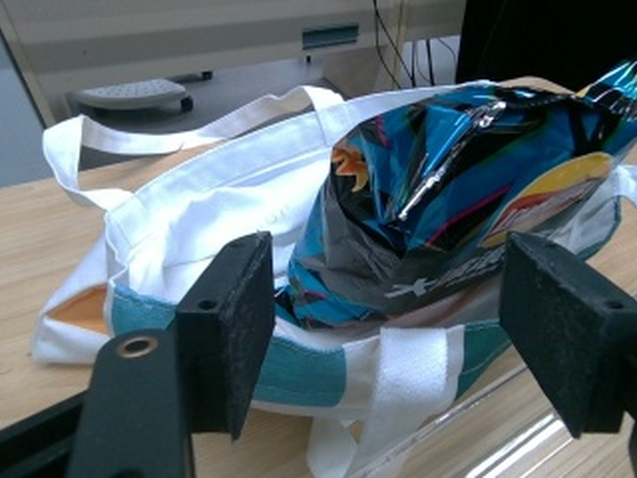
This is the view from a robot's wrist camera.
- Which lies at the greater depth: pixel (72, 343) or the snack bag seen at (456, 188)? If something is missing from the image, reply can't see it.
- Pixel (72, 343).
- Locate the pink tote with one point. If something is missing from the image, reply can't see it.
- can't see it
- Which one is more in the foreground, pixel (100, 26) or the tote seen at (188, 214)? If something is missing from the image, reply can't see it.
- The tote seen at (188, 214).
- What distance is there between pixel (239, 186) and pixel (227, 164)?
- 1.9 centimeters.
